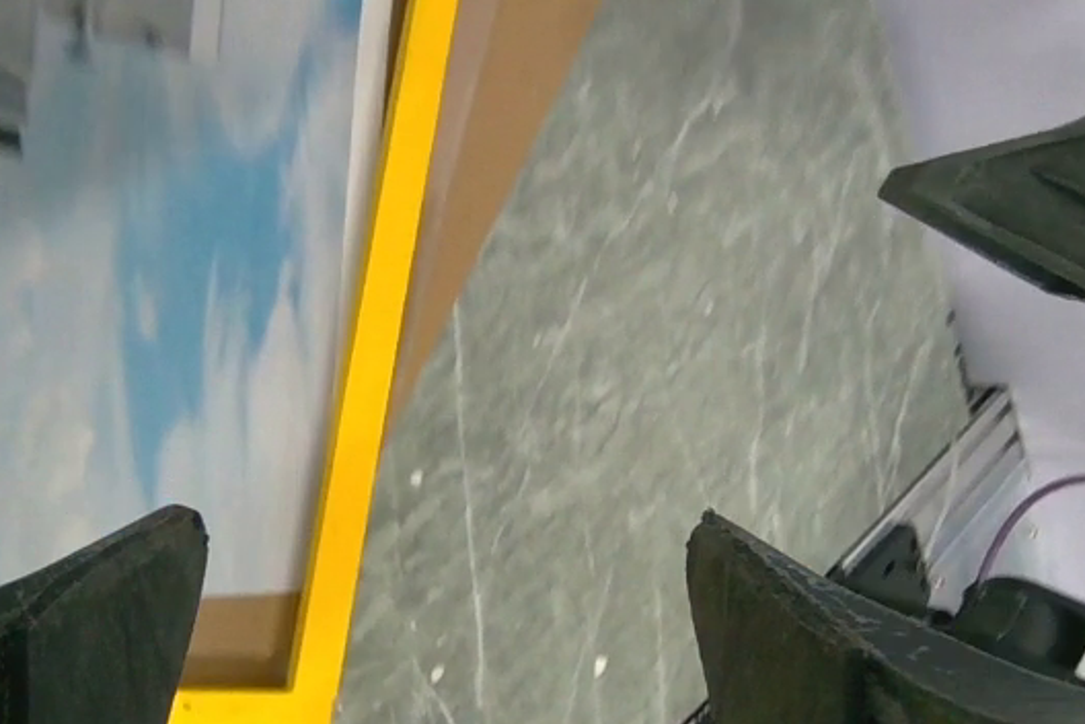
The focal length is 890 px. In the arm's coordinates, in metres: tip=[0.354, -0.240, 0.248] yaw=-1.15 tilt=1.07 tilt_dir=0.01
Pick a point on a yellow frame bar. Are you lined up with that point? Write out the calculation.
Yellow frame bar: at (220, 714)
Spot straight below the gripper: (109, 487)
Offset right in the picture ≈ 0.040 m
Offset up in the picture ≈ -0.087 m
Picture right, in the arm's axes = (cos(yaw), sin(yaw)) = (cos(-1.15), sin(-1.15)) = (0.408, -0.913)
Picture up, in the arm's axes = (-sin(yaw), cos(yaw)) = (0.913, 0.408)
Move = offset right * picture right + offset up * picture up = 0.040 * (0.408, -0.913) + (-0.087) * (0.913, 0.408) = (-0.063, -0.072) m
New position = tip + move = (0.354, -0.240) + (-0.063, -0.072) = (0.291, -0.312) m
Distance to move = sqrt((-0.063)^2 + (-0.072)^2) = 0.096 m
Lined up (within 0.02 m)? 0.096 >= 0.02, so no
